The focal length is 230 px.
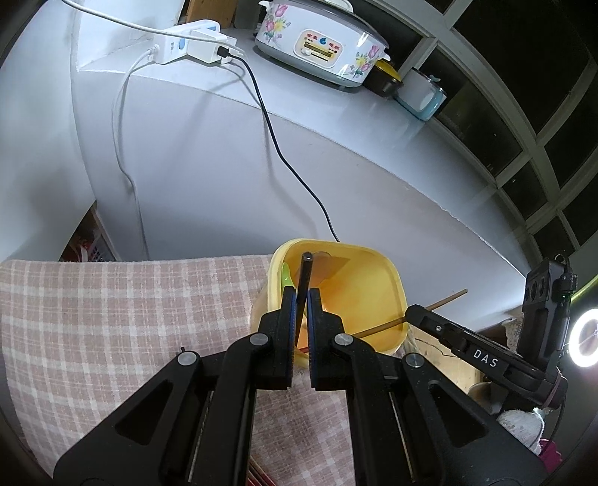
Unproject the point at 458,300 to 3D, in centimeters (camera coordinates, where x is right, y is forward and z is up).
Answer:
(45.8, 53.4, -18.5)

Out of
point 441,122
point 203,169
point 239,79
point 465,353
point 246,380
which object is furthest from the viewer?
point 441,122

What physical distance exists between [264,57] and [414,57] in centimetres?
69.7

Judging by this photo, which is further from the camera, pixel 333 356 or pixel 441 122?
pixel 441 122

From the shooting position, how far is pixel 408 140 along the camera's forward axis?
15.70 inches

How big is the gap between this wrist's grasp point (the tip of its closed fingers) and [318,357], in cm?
6.0

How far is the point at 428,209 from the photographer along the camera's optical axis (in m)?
0.297

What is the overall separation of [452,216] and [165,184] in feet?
1.509

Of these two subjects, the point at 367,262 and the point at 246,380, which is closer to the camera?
the point at 246,380

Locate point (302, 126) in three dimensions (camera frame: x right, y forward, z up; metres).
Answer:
(0.003, 0.234, 0.121)

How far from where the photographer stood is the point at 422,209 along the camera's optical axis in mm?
300

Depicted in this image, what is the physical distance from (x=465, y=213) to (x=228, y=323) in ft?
1.400

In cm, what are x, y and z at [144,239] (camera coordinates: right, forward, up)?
(-37.5, 46.7, -0.7)

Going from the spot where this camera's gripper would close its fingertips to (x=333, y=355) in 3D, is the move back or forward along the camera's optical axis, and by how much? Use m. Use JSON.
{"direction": "back", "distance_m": 0.059}

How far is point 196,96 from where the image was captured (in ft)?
0.684

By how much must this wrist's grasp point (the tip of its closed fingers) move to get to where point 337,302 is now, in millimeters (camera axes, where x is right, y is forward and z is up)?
(51, 171, -54)

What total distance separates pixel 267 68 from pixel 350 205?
0.278 meters

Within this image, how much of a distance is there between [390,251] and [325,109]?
25.5cm

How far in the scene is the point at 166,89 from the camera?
19.9cm

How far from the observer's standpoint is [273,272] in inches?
7.16

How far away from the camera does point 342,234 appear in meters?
0.365

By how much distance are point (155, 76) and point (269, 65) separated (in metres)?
0.220

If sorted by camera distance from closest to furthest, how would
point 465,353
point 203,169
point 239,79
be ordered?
point 465,353 → point 239,79 → point 203,169

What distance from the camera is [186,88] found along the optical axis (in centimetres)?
20.0

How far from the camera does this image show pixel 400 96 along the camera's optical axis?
639mm

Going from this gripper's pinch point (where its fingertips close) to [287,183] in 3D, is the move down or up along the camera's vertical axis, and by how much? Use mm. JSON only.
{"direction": "up", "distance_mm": 105}

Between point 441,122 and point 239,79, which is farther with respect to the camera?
point 441,122
